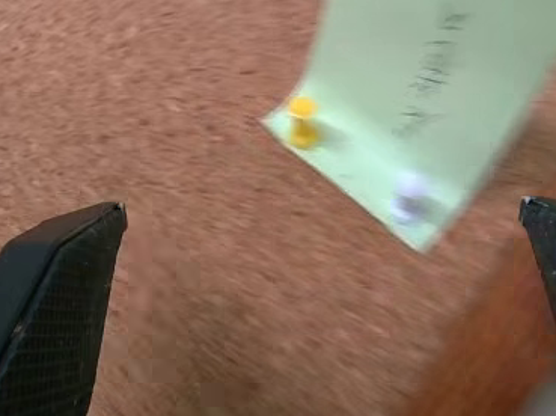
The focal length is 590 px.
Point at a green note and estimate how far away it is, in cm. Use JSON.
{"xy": [455, 0], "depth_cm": 11.9}
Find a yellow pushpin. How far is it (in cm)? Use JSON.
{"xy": [305, 136], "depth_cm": 14.8}
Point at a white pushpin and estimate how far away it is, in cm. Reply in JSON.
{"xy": [412, 195], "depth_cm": 14.0}
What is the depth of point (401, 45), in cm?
13.3
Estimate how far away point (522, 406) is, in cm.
11.1
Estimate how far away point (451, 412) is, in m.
0.112
